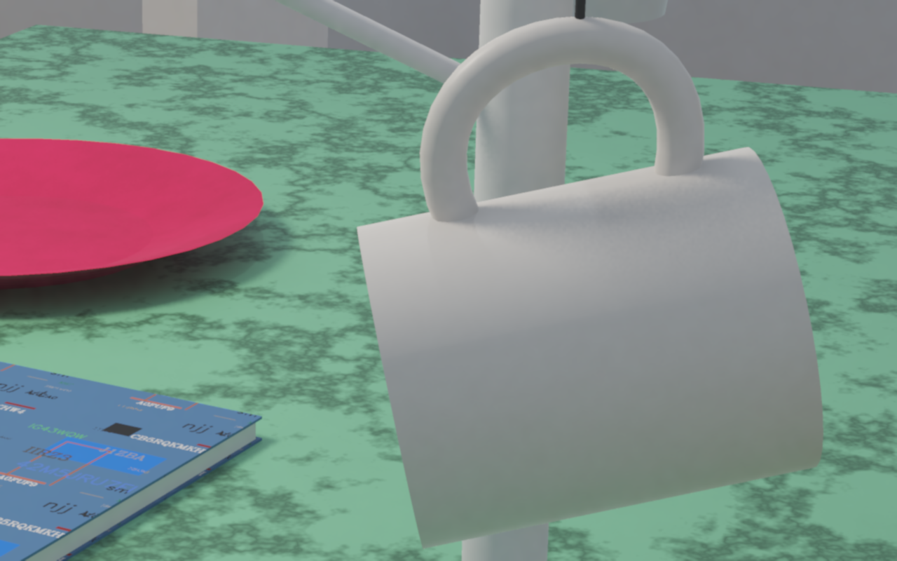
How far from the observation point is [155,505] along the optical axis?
74.1 cm

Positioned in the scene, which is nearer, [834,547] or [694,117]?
[694,117]

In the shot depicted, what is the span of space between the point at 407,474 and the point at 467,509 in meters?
0.017

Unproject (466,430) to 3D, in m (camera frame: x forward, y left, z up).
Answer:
(0.433, -0.004, -0.030)

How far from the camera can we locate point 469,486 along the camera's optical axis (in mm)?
439

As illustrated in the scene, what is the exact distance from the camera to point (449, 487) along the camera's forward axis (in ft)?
1.439

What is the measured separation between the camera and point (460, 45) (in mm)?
4048

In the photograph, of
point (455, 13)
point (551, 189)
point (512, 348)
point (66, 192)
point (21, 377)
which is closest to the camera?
point (512, 348)

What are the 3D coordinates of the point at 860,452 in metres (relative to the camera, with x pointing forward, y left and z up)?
(0.808, -0.154, -0.065)

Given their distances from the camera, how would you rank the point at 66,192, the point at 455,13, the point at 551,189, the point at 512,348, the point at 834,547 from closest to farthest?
the point at 512,348 → the point at 551,189 → the point at 834,547 → the point at 66,192 → the point at 455,13

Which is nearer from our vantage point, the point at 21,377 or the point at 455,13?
the point at 21,377

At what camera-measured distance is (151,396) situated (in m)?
0.816

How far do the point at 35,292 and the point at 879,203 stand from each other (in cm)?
46.3

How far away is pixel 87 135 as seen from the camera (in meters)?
1.256

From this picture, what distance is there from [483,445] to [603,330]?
0.109 ft

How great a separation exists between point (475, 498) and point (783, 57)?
327.5cm

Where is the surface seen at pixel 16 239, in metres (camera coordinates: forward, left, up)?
(1.032, 0.207, 0.020)

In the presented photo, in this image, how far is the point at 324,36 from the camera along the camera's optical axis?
108.09 inches

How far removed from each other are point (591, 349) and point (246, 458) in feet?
1.215

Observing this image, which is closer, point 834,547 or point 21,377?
point 834,547

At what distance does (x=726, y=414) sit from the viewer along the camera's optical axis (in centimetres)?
43.8

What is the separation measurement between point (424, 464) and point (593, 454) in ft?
0.113

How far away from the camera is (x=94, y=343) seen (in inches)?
35.50
